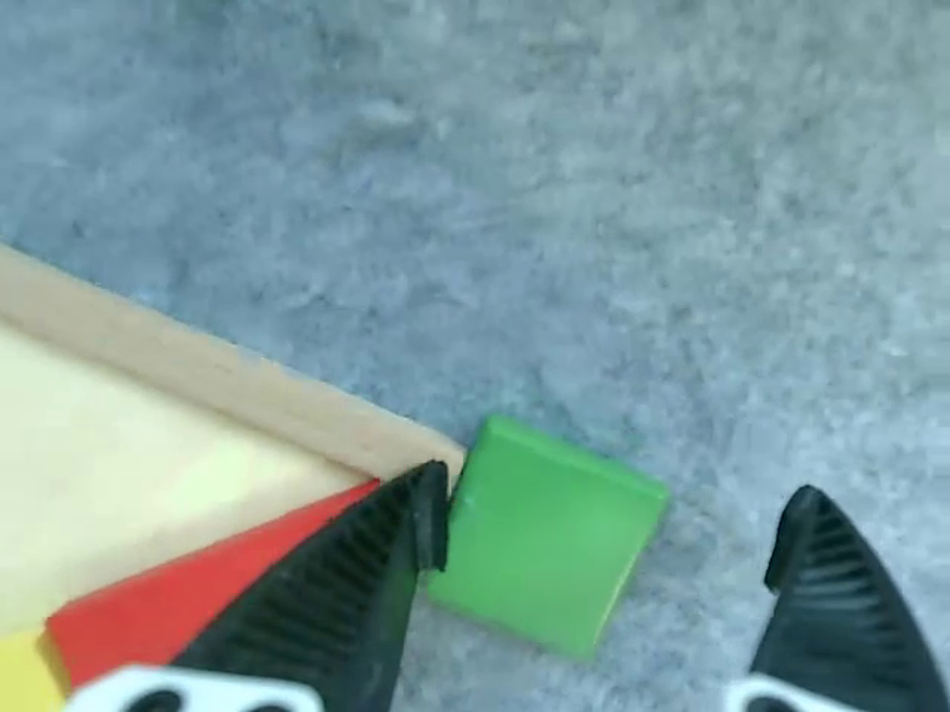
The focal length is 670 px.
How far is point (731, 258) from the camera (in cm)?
12.2
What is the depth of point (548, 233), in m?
0.122
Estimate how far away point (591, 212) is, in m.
0.122
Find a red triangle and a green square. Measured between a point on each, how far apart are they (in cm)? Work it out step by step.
Red triangle: pixel (146, 616), depth ≈ 12.2 cm
Green square: pixel (552, 525), depth ≈ 11.9 cm
Difference in the image plane ≈ 7.6 cm
Depth difference = 12.2 - 11.9 = 0.3 cm
Straight-line distance = √(difference in the image plane² + depth difference²) = √(7.6² + 0.3²) = 7.6 cm
